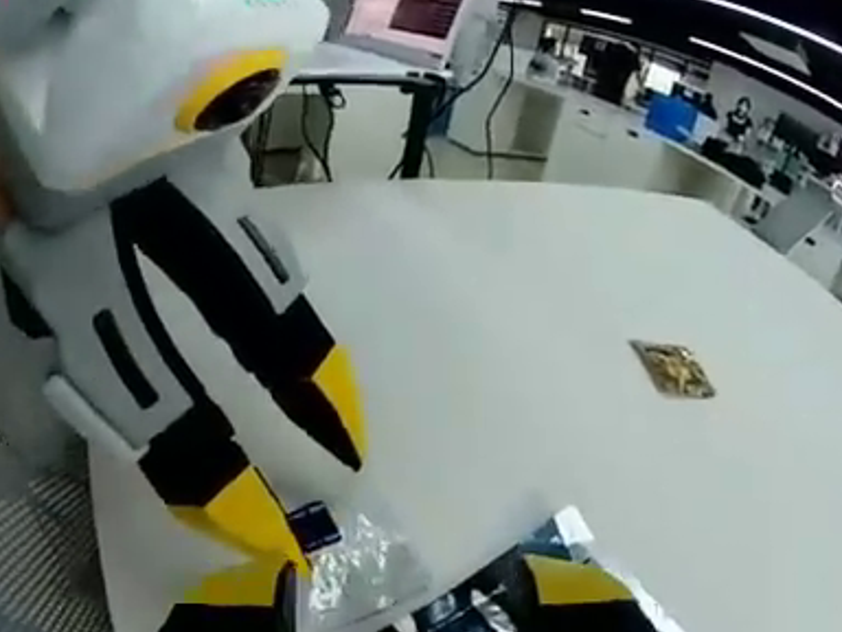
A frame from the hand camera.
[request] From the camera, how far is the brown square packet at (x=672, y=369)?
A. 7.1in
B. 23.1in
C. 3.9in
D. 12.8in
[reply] D.
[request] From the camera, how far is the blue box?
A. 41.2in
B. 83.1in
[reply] B.
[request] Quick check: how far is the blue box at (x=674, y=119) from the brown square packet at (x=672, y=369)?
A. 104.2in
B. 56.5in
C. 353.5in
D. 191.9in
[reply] A.
